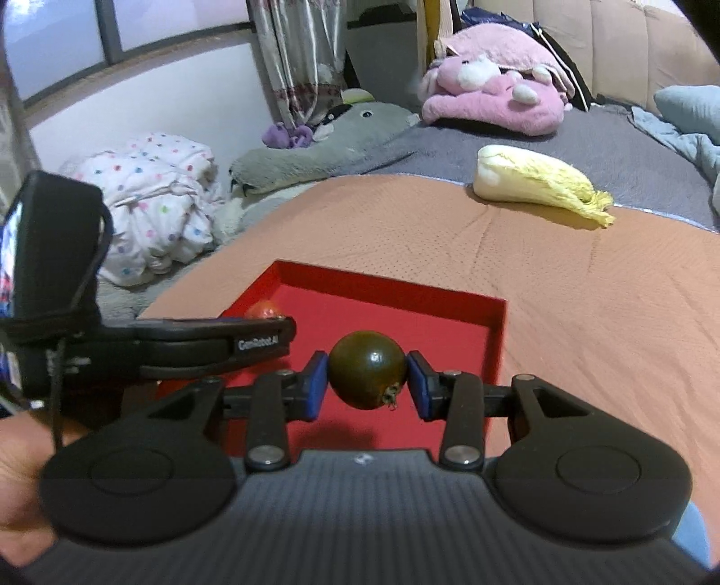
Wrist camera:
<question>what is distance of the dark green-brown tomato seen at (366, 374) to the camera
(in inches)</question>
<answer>4.9</answer>
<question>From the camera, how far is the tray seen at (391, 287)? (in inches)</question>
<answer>12.2</answer>
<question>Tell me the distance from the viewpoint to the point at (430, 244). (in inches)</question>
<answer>15.4</answer>
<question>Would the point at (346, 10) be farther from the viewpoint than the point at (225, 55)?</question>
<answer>Yes.</answer>
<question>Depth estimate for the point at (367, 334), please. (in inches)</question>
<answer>5.4</answer>
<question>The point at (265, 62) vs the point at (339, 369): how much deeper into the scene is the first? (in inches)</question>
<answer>42.6</answer>
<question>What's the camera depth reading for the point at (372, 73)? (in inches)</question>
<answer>66.3</answer>
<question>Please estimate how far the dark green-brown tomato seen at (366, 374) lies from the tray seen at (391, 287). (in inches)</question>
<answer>7.4</answer>
